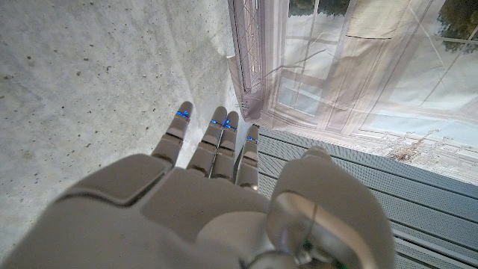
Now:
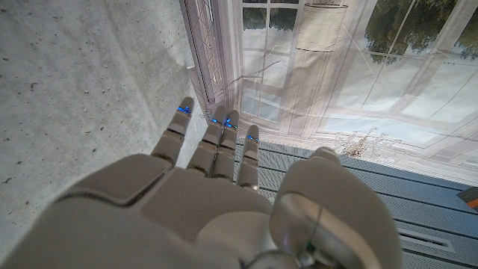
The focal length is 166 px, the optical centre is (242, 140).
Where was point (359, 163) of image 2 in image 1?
[408, 169]
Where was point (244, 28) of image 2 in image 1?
[289, 14]
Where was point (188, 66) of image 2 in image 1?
[228, 56]
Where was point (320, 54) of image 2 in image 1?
[375, 41]
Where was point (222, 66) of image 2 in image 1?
[262, 56]
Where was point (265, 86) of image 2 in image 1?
[306, 77]
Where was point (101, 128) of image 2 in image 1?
[154, 109]
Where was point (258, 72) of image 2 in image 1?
[299, 62]
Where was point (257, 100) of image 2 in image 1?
[295, 91]
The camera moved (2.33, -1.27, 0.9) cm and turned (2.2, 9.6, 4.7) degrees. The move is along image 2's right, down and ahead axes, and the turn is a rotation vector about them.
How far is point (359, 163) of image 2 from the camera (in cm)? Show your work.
Match in image 1: (408, 169)
Lens distortion: small
Corrected for the turn = (408, 169) rotated by (-2.2, -9.6, -4.7) degrees = (362, 160)
Shift in x = 362 − 359 = 3 px, too small to triangulate
Estimated depth ≈ 158.1 cm
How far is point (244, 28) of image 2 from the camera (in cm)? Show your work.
Match in image 1: (289, 14)
Lens distortion: small, but non-square pixels can throw off triangulation
Estimated depth ≈ 55.2 cm
